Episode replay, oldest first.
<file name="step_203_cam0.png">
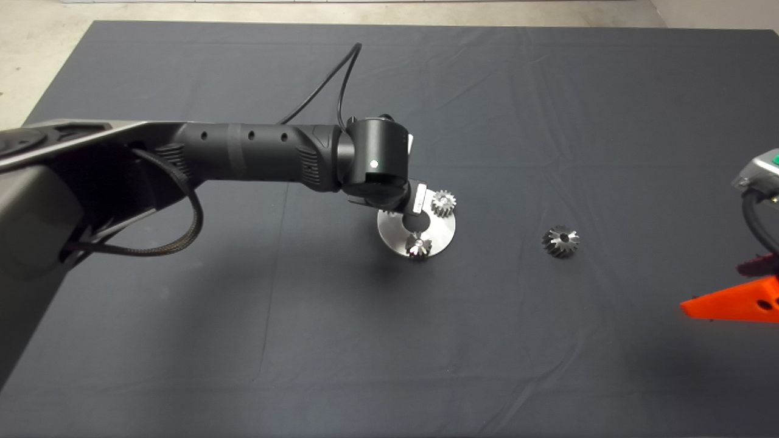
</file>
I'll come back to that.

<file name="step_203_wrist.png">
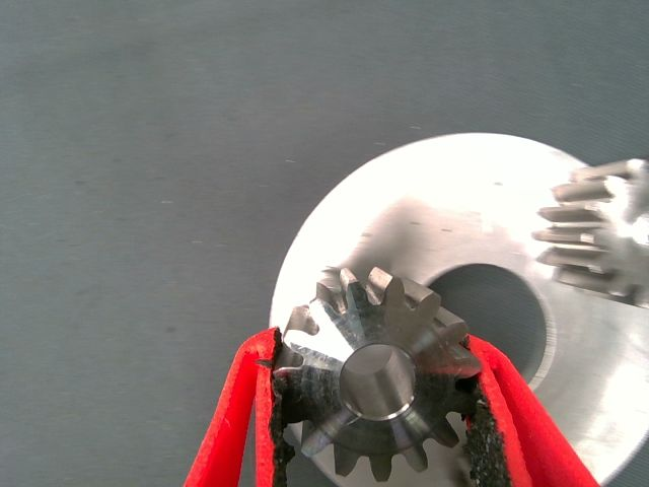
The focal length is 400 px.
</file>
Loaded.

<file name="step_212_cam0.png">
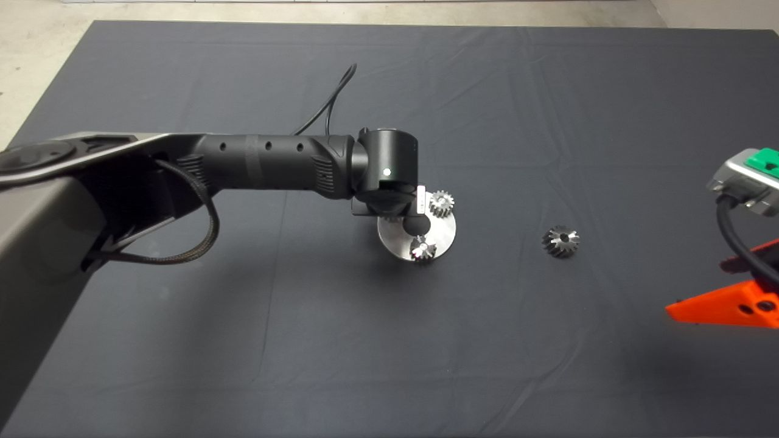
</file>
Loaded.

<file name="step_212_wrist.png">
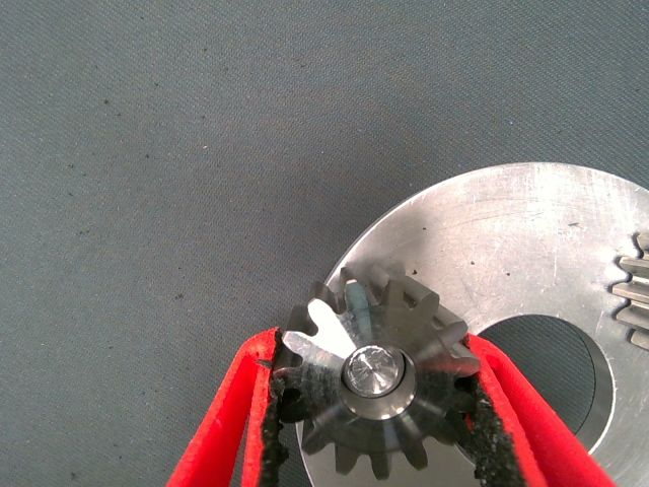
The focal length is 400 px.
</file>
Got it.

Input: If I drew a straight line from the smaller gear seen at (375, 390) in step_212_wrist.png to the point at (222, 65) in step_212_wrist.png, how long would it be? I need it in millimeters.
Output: They're about 97 mm apart.
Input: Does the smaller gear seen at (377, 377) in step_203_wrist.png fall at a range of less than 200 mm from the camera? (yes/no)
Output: yes
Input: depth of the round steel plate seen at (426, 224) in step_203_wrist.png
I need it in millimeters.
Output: That's 133 mm.
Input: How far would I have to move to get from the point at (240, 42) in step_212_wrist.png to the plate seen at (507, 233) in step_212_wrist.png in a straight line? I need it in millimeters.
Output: 94 mm or so.
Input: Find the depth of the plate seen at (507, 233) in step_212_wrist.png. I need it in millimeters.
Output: 109 mm, roughly.
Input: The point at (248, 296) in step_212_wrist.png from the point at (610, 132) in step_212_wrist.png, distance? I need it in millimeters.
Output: I'd say 123 mm.
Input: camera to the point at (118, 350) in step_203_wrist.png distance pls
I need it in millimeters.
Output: I'd estimate 140 mm.
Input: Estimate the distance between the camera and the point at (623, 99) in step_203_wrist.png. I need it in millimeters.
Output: Around 142 mm.
